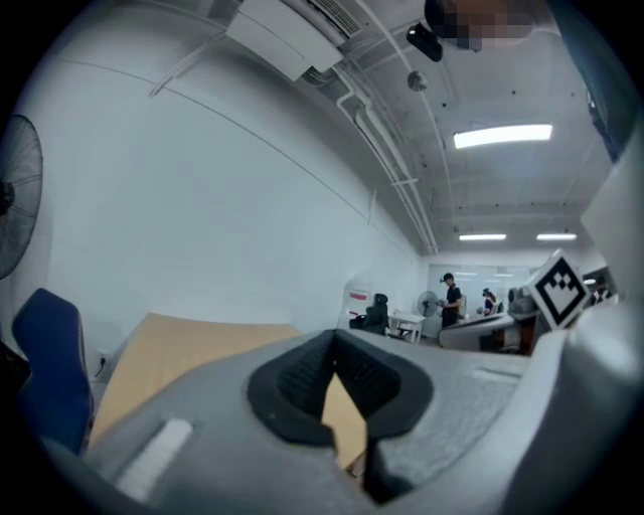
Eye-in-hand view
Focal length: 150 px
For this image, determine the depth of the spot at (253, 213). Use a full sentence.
The spot at (253, 213) lies at roughly 0.96 meters from the camera.
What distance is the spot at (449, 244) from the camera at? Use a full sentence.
The z-distance from the camera to the spot at (449, 244) is 4.10 meters.
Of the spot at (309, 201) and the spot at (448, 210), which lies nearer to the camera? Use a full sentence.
In this photo, of the spot at (309, 201) and the spot at (448, 210), the one closer to the camera is the spot at (309, 201).
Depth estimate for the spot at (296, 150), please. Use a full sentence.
Looking through the camera, the spot at (296, 150) is about 1.18 meters away.
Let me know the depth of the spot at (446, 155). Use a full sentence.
The spot at (446, 155) has a depth from the camera of 1.96 meters.
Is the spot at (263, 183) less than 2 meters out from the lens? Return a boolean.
true
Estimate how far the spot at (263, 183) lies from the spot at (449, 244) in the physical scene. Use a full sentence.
The distance from the spot at (449, 244) to the spot at (263, 183) is 5.38 meters.
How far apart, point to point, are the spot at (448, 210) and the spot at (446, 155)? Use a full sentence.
Taking depth into account, the spot at (448, 210) and the spot at (446, 155) are 1.96 meters apart.
